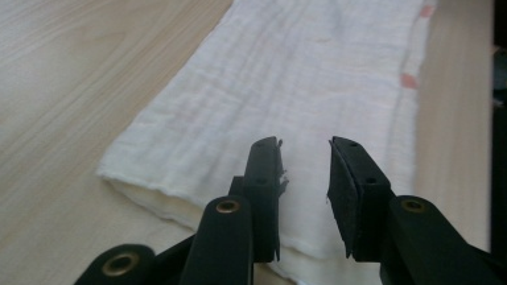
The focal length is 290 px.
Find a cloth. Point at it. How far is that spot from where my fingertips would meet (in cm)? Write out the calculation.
Where the fingertips would meet: pixel (301, 161), depth ~ 11.4 cm
Cloth: pixel (295, 96), depth ~ 17.1 cm
Ahead = object depth - fingertip depth = 17.1 - 11.4 = 5.7 cm
Right of the fingertips ~ 0.1 cm
Down from the fingertips ~ -3.5 cm
Total distance = sqrt(ahead**2 + right**2 + down**2) = sqrt(5.7**2 + 0.1**2 + (-3.5)**2) = 6.7 cm
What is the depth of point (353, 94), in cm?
18.6
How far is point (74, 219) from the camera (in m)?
0.120
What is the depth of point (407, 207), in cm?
6.9
